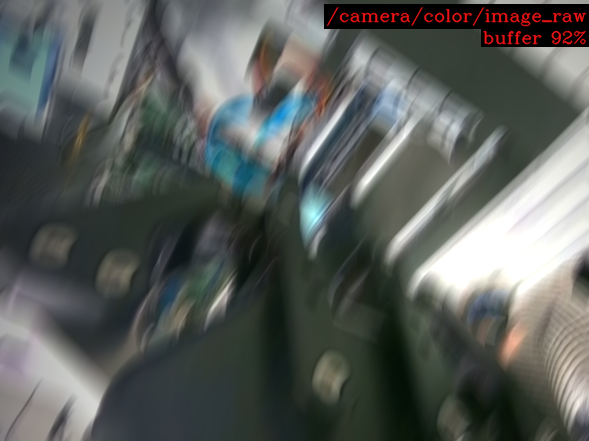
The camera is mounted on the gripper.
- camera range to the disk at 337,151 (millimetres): 227
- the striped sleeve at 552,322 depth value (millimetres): 727
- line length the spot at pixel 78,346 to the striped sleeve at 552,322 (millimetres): 890
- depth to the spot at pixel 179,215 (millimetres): 89
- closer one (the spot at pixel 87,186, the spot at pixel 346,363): spot at pixel 346,363
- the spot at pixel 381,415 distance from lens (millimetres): 68
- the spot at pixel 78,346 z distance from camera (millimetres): 62
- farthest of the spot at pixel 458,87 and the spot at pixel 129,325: spot at pixel 458,87
